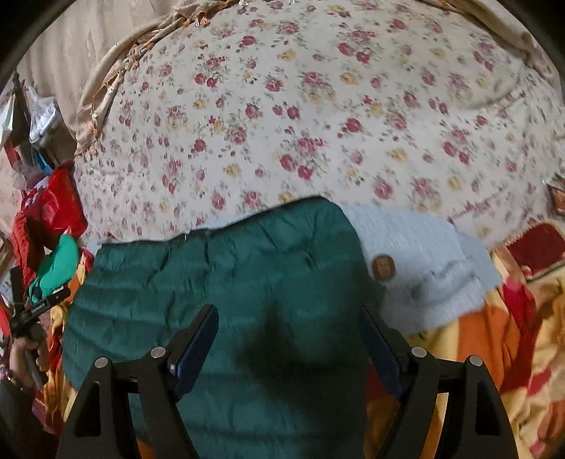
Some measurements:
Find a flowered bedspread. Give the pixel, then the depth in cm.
(x=318, y=124), 28.9 centimeters

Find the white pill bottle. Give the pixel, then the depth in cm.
not in view

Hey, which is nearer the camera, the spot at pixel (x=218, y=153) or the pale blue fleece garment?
the pale blue fleece garment

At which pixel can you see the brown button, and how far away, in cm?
(x=384, y=267), 23.7 centimeters

